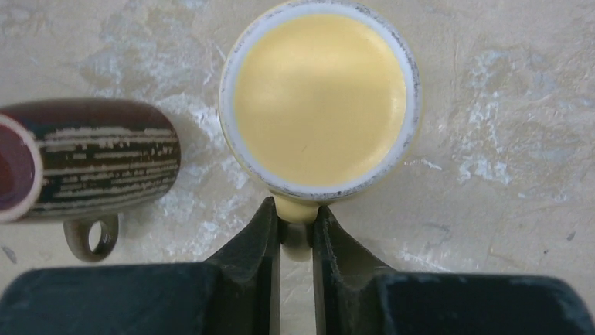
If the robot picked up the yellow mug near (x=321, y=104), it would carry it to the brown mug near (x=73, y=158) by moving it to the left in the frame.
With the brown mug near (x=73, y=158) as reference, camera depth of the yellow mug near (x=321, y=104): closer.
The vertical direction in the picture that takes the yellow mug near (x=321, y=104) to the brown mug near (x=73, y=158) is down.
